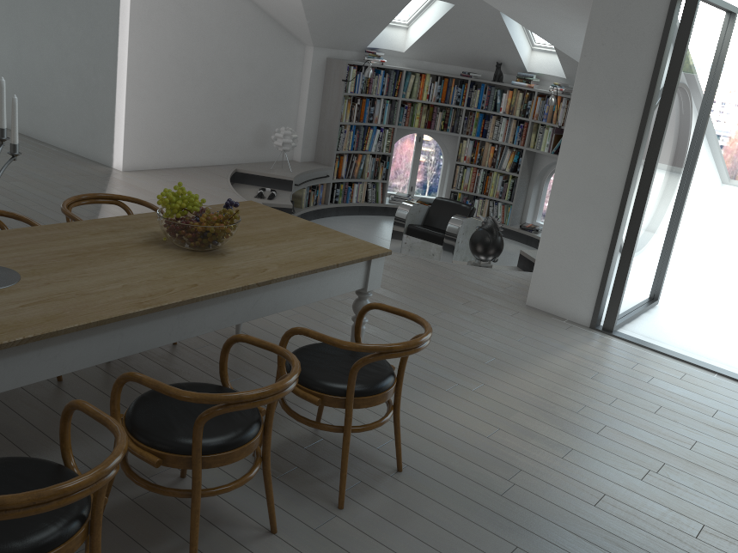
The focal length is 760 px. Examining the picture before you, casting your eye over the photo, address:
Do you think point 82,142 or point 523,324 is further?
point 82,142

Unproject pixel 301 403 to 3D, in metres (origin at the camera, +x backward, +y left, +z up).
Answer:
(-3.85, 0.34, -0.64)

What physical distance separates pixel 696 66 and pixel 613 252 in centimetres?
1534

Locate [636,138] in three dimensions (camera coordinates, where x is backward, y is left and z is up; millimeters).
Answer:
(-5095, -1802, 930)

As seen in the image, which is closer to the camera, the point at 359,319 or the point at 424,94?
the point at 359,319

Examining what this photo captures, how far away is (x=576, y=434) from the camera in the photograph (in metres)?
3.95

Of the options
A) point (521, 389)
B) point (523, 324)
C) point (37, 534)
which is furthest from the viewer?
point (523, 324)

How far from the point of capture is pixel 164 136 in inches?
328

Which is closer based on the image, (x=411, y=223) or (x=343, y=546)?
(x=343, y=546)

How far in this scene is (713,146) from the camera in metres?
7.46

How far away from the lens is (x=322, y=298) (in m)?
3.53

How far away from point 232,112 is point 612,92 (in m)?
5.11

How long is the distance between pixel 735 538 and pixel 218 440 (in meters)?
2.27

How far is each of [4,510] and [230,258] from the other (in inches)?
67.1

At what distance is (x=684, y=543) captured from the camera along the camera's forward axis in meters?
3.17

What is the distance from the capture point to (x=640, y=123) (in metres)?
5.05

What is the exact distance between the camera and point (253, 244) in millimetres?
3566

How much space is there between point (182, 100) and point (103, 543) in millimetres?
6477

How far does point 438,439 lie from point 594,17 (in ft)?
10.4

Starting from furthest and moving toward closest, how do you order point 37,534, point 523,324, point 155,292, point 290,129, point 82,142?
point 290,129 → point 82,142 → point 523,324 → point 155,292 → point 37,534

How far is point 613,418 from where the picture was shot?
4177 mm

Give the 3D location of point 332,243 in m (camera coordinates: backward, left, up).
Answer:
(-3.77, 0.18, 0.16)

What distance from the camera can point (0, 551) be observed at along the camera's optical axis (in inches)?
75.2
